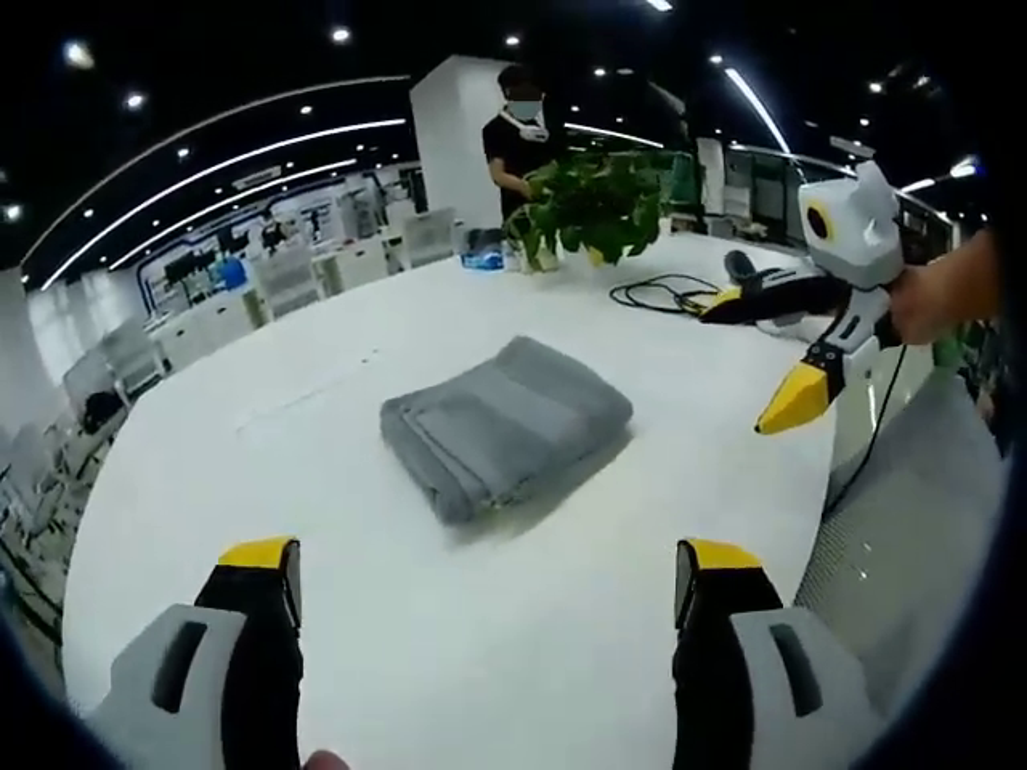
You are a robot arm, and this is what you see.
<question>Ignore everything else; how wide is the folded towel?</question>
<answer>7.8 inches</answer>
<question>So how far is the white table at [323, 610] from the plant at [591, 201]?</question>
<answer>29.7 inches</answer>
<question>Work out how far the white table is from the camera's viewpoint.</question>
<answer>7.4 inches</answer>
